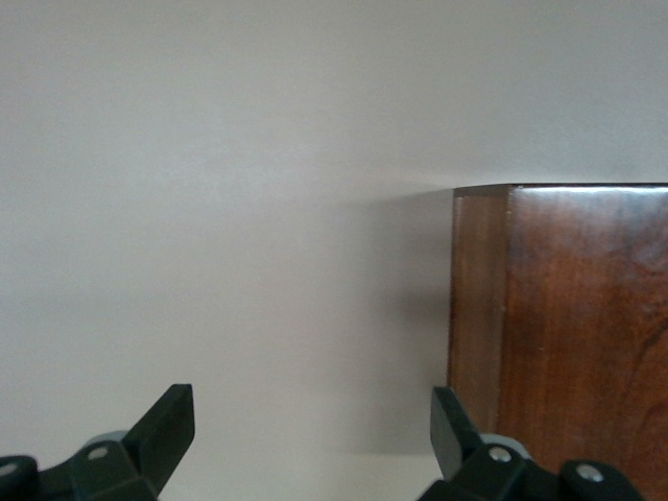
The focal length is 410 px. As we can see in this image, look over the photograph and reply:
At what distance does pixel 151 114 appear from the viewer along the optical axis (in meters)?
0.576

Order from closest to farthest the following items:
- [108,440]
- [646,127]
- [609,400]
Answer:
[108,440]
[609,400]
[646,127]

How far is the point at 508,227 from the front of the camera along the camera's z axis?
365mm

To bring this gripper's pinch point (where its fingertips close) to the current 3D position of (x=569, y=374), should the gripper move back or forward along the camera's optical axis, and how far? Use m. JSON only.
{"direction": "forward", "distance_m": 0.212}

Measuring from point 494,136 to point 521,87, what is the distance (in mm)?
73

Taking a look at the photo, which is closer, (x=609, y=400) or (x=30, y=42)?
(x=609, y=400)

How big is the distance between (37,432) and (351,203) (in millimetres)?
628

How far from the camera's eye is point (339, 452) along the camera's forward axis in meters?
0.629

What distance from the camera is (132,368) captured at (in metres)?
0.629

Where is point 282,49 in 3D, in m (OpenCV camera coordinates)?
(-0.076, -0.283, 0.554)

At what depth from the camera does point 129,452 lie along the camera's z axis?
0.379 ft

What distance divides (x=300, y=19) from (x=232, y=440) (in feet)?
2.076

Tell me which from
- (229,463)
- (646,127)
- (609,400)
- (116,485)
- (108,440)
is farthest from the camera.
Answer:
(229,463)

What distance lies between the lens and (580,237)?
0.359m

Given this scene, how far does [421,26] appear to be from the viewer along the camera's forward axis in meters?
0.541

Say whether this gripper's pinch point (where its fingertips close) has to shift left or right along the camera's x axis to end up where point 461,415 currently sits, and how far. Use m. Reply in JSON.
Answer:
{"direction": "right", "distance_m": 0.049}

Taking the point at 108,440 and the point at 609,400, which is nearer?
the point at 108,440

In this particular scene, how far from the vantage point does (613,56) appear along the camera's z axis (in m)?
0.533

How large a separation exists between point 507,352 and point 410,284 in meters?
0.222

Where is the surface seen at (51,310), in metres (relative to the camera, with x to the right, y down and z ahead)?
(-0.444, 0.086, 0.623)

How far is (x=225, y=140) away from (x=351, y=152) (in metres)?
0.179

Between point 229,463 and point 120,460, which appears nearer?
point 120,460

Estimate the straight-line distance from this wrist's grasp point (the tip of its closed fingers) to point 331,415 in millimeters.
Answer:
494

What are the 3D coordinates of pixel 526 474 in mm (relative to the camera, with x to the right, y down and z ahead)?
(48, 56, 102)

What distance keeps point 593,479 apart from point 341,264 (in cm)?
50.0

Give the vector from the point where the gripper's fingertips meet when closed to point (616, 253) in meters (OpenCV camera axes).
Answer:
(0.260, -0.064, 0.195)

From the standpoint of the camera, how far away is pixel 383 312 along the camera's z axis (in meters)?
0.596
